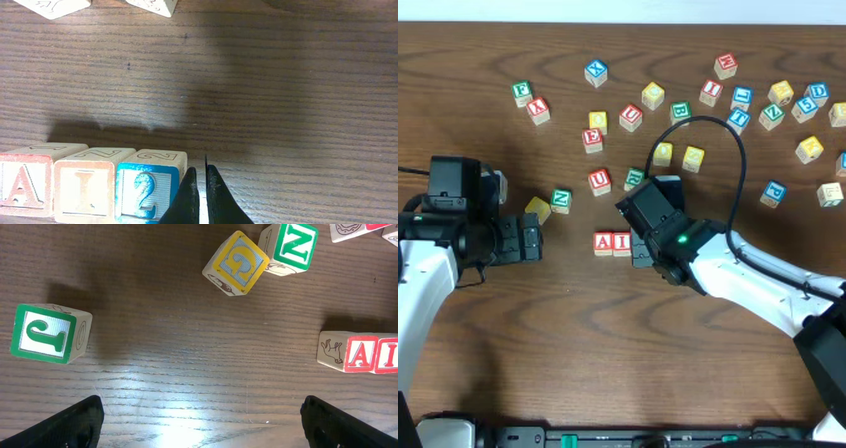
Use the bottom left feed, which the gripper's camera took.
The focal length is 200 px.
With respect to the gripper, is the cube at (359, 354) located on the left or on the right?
Right.
